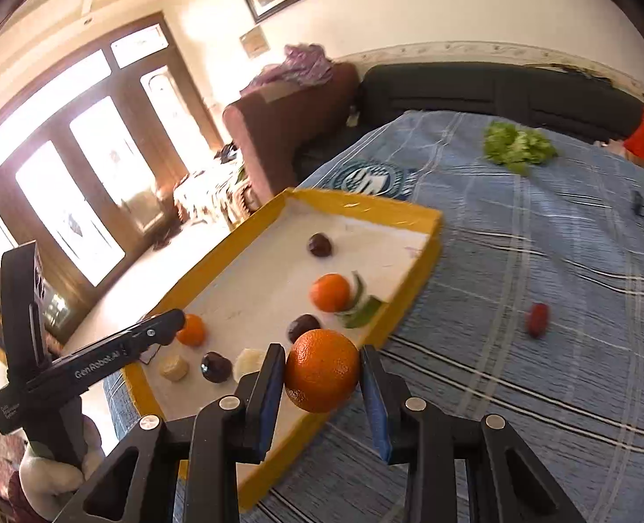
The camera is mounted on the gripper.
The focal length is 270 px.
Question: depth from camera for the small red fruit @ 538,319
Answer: 0.164 m

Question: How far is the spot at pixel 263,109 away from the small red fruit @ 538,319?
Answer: 1.374 m

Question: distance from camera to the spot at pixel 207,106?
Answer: 2.736 m

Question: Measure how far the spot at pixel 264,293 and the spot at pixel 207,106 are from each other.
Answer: 3.407 m

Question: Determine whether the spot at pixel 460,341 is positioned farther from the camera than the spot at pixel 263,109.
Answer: No

